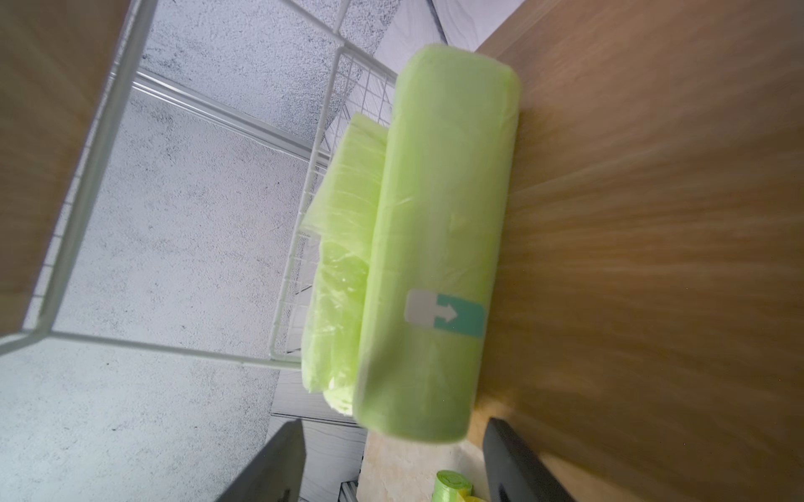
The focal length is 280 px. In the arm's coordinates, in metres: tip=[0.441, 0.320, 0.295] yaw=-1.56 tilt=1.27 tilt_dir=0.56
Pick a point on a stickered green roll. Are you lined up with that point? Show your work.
Stickered green roll: pixel (439, 243)
Going straight down, the gripper lands at: (398, 427)
Offset right in the picture ≈ 0.033 m
Offset up in the picture ≈ 0.050 m
Picture right, in the arm's axes = (cos(yaw), sin(yaw)) = (cos(-1.56), sin(-1.56)) = (0.011, -1.000)
Picture up, in the arm's axes = (-sin(yaw), cos(yaw)) = (1.000, 0.011)
Move = offset right × picture right + offset up × picture up = 0.033 × (0.011, -1.000) + 0.050 × (1.000, 0.011) = (0.050, -0.032) m
New position = tip + move = (0.441, 0.320) + (0.050, -0.032) = (0.491, 0.288) m
Length of the move = √(0.050² + (-0.032)²) = 0.059 m
Lined up (within 0.02 m)? 0.059 ≥ 0.02, so no
